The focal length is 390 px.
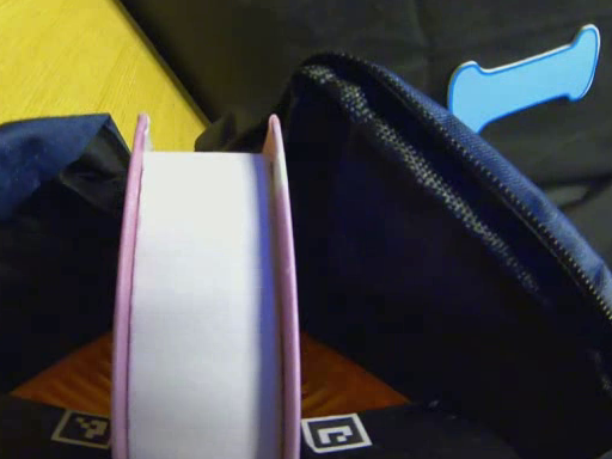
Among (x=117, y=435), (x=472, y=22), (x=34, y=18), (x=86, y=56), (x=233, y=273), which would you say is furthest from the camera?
(x=472, y=22)

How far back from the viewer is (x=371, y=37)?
367mm

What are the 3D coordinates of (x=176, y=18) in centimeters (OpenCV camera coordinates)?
(-13.5, -26.4, 34.5)

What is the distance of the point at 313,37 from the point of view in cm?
37.0

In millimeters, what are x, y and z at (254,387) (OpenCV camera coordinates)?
(-9, 40, 77)

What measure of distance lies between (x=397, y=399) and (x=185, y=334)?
0.189 ft

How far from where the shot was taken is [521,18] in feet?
1.072

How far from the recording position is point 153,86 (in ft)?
1.243

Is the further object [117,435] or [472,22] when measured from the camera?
[472,22]

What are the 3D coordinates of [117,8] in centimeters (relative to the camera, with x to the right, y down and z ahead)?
(-19.7, -27.2, 31.5)

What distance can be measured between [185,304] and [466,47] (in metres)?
0.439

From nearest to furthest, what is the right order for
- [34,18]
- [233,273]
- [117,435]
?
[117,435]
[233,273]
[34,18]

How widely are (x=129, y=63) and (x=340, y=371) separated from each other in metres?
0.383

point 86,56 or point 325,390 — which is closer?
point 325,390

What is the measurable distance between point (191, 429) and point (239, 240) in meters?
0.051

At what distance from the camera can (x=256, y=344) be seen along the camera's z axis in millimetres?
81

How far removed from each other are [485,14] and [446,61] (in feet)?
0.277

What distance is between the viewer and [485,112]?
1.563 ft

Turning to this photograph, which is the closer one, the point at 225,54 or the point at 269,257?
the point at 269,257

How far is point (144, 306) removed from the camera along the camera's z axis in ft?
0.256

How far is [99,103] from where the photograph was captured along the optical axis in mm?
280

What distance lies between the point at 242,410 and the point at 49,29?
12.69 inches

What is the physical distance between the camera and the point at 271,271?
0.088 metres
